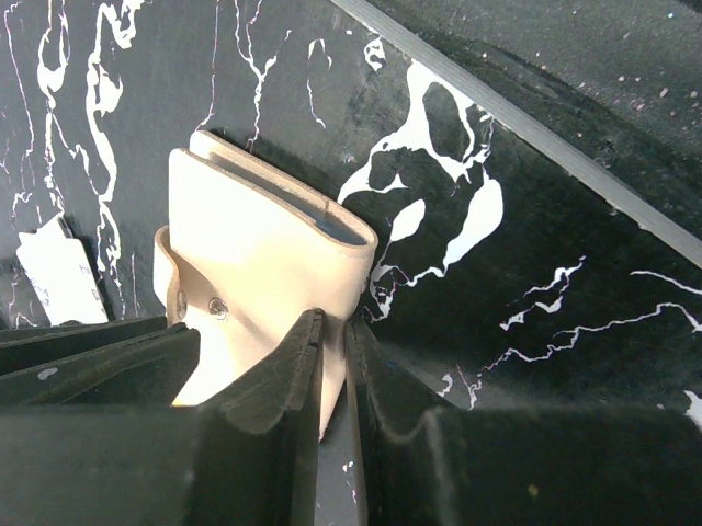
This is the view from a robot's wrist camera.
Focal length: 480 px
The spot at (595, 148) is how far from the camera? 108 mm
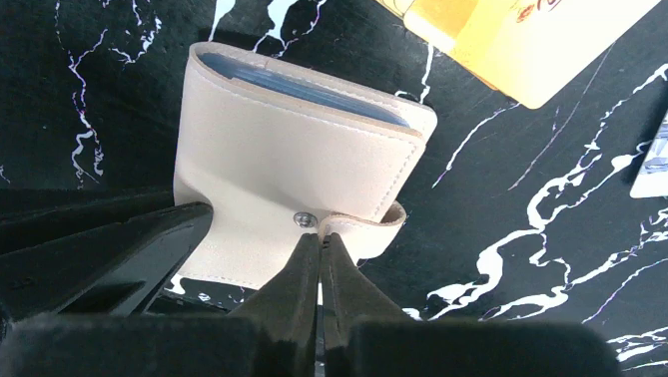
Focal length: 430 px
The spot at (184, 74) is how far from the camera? 137 mm
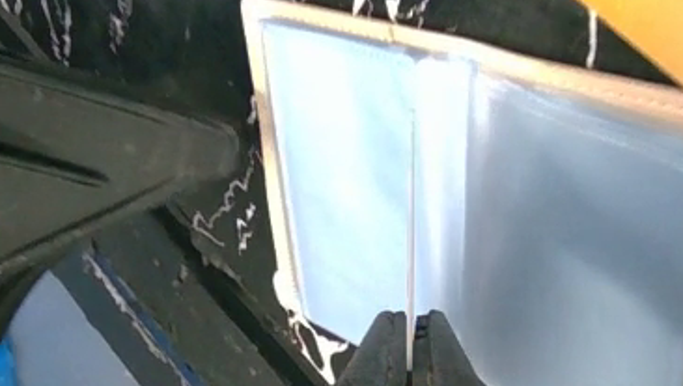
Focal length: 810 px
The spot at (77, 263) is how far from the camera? 436 mm
